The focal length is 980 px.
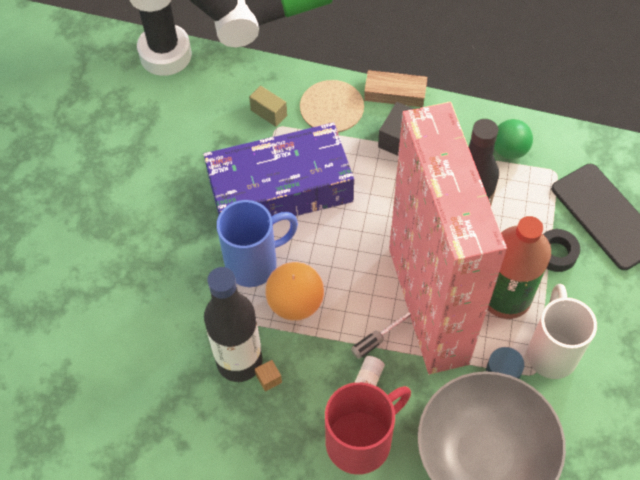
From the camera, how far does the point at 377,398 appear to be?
1155mm

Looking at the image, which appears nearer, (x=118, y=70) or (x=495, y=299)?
(x=495, y=299)

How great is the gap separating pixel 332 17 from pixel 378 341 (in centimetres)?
165.2

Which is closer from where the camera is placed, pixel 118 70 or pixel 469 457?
pixel 469 457

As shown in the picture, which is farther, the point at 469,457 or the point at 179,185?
the point at 179,185

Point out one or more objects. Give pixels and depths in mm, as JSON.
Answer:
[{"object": "ball", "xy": [513, 139], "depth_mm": 1359}, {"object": "cylinder", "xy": [506, 362], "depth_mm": 1224}]

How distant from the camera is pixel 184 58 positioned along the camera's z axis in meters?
1.475

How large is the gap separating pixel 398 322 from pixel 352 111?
351 mm

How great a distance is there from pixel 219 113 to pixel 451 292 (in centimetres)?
56.0

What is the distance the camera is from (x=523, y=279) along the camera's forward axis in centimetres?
118.1

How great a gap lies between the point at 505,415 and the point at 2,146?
31.85 inches

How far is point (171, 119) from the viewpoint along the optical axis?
1.448 m

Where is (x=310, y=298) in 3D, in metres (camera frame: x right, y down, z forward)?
(-0.012, 0.074, 1.236)

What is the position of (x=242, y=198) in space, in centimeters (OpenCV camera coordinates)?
(-10.4, -5.5, 130.6)

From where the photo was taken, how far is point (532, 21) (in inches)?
106.57

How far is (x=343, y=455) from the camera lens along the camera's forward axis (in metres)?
1.133

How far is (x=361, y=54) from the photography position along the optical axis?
2657 millimetres

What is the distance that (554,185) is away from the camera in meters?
1.372
